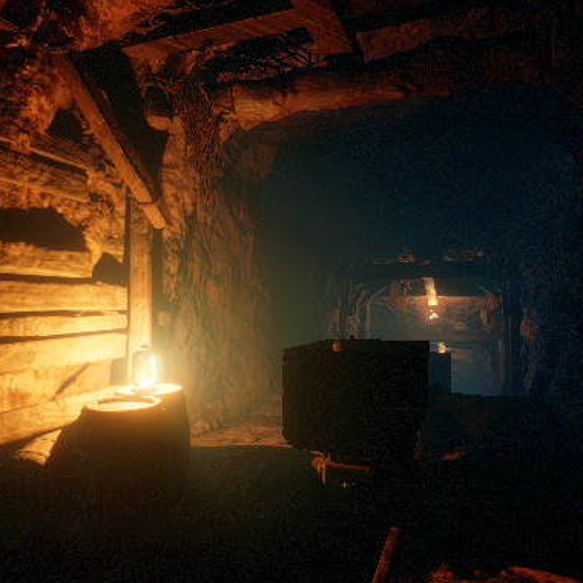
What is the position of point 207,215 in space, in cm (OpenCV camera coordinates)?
(-124, -111, 725)

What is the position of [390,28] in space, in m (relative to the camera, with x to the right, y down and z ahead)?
(0.94, -2.52, 4.88)

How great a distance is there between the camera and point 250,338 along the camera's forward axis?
8381 mm

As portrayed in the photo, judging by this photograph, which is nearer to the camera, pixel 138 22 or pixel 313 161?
pixel 138 22

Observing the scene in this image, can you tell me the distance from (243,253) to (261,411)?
2.65 meters

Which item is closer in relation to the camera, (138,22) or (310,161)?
(138,22)

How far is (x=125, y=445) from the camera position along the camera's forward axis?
3.53 m

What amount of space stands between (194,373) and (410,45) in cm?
500

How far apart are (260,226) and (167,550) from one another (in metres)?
6.25

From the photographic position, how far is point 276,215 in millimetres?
10401

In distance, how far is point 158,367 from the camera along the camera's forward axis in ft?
21.1

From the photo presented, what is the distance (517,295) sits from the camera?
472 inches

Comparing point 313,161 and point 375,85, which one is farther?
point 313,161

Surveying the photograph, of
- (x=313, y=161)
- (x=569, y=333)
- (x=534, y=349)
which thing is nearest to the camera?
(x=569, y=333)

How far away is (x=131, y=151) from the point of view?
4.55 m

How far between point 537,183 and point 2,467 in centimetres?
966

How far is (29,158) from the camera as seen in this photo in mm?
3969

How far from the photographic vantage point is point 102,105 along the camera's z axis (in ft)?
13.7

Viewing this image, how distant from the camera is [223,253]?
7626mm

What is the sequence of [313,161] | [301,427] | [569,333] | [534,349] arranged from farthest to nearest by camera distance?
[534,349], [313,161], [569,333], [301,427]

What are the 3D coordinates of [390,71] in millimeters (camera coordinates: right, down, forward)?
(820, -1833, 4229)

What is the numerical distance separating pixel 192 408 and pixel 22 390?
313cm

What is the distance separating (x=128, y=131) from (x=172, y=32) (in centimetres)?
100
